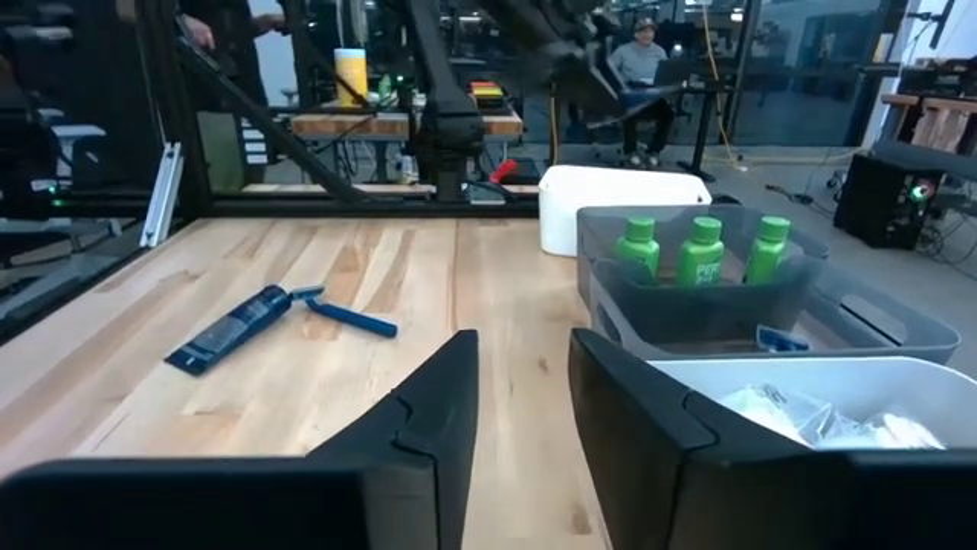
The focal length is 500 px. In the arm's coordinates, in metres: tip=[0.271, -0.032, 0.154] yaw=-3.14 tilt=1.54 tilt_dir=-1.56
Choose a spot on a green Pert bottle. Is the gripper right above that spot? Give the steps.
Green Pert bottle: at (635, 246)
Where the gripper would land: below the picture
Gap right in the picture ≈ 0.111 m
Gap up in the picture ≈ 0.300 m
Picture right, in the arm's axes = (cos(yaw), sin(yaw)) = (cos(-3.14), sin(-3.14)) = (-1.000, -0.002)
Picture up, in the arm's axes = (-sin(yaw), cos(yaw)) = (0.002, -1.000)
Move = gap right × picture right + gap up × picture up = 0.111 × (-1.000, -0.002) + 0.300 × (0.002, -1.000) = (-0.110, -0.300) m
Target = tip + move = (0.271, -0.032) + (-0.110, -0.300) = (0.161, -0.332) m
Distance to move = √((-0.110)² + (-0.300)²) = 0.320 m
Lined up (within 0.02 m)? 0.320 ≥ 0.02, so no
